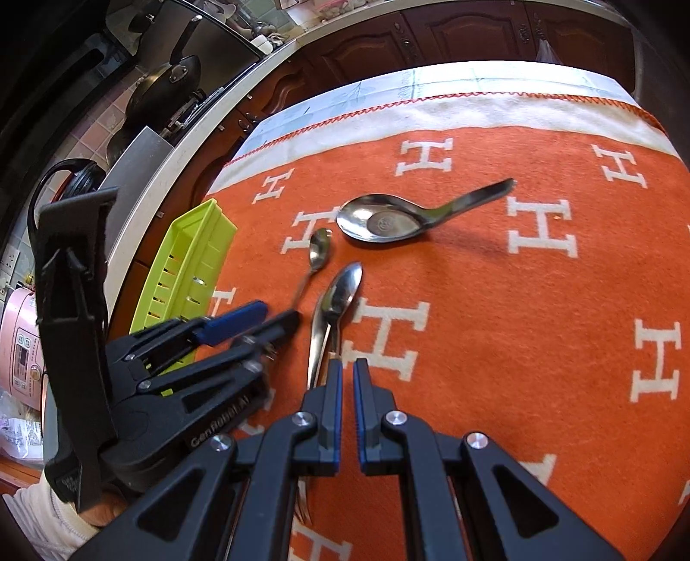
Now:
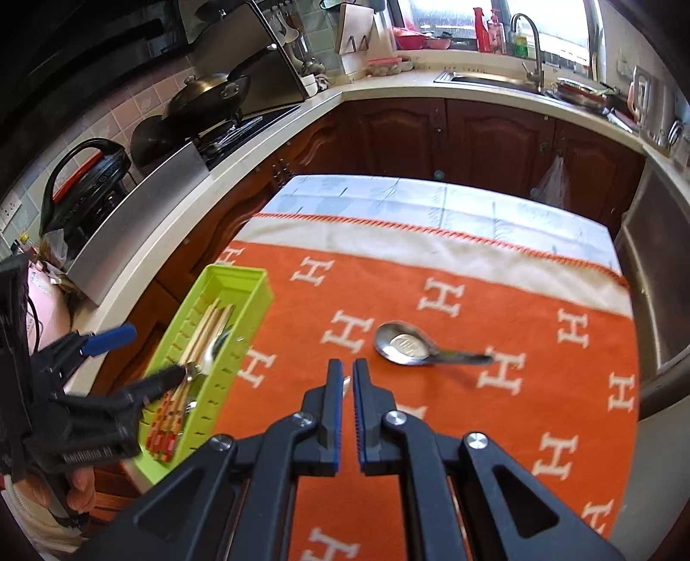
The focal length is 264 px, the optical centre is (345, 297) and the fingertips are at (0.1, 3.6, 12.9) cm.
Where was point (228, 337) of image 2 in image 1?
[189, 285]
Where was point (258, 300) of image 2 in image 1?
[221, 236]
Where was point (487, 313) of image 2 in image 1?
[493, 158]
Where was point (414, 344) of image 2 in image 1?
[397, 220]
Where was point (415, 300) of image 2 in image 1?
[390, 169]
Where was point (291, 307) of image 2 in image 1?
[252, 229]
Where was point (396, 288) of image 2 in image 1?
[364, 165]
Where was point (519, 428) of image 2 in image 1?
[593, 314]
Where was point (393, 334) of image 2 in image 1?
[367, 215]
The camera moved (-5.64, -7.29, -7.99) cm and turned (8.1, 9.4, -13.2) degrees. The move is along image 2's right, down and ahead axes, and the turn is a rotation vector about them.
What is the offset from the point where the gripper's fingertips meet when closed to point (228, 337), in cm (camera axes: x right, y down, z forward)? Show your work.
Same point in image 1: (189, 285)
Lens distortion: too large to triangulate
Estimated depth: about 26.5 cm
Right of the camera: about -12.7 cm
Down from the camera: about 4.4 cm
Offset = (right, down, depth) - fingertips = (-12.7, 4.4, 26.5) - (0.1, 3.6, 12.9) = (-12.8, 0.8, 13.6) cm
Between the fingers? no
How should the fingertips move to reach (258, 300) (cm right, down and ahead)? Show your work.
Same point in image 1: (221, 236)
Lens distortion: too large to triangulate
Estimated depth: about 30.6 cm
Right of the camera: about -10.6 cm
Down from the camera: about 0.3 cm
Offset = (right, down, depth) - fingertips = (-10.6, 0.3, 30.6) - (0.1, 3.6, 12.9) = (-10.7, -3.3, 17.7) cm
Between the fingers? no
